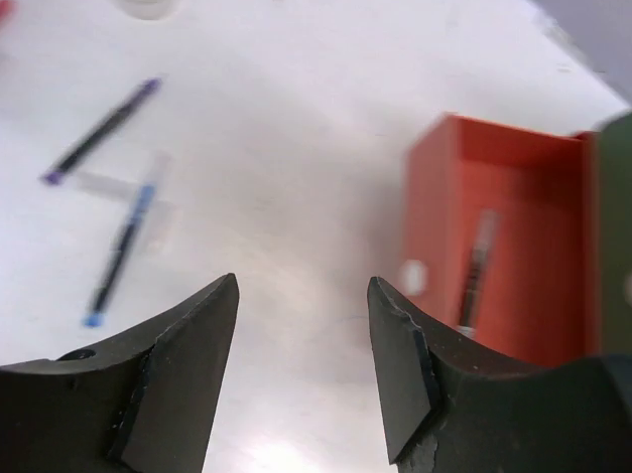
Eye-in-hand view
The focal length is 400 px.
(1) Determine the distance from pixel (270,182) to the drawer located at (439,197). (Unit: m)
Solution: 0.157 meters
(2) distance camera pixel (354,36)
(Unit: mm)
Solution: 365 millimeters
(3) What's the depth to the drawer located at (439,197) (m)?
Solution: 0.218 meters
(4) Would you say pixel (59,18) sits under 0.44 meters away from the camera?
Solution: Yep
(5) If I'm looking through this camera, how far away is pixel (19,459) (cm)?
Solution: 4.7 centimeters
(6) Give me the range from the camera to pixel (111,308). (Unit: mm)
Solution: 293 millimeters
